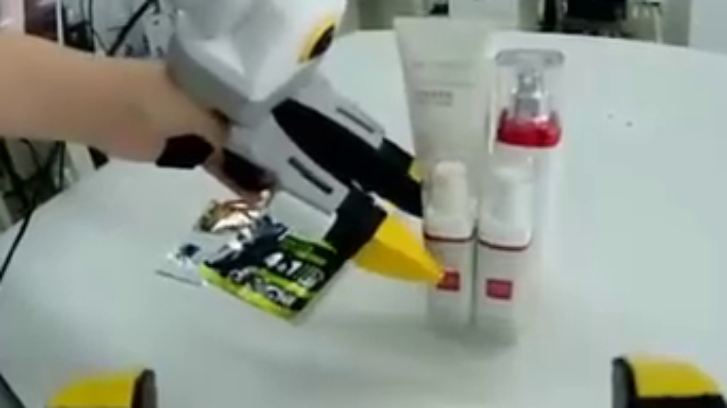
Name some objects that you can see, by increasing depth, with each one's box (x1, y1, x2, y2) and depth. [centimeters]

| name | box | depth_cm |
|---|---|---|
| clear bottle with red collar | [491, 49, 563, 257] | 23.4 |
| white cosmetic tube | [395, 17, 493, 198] | 24.7 |
| black and green packet | [162, 200, 344, 319] | 38.0 |

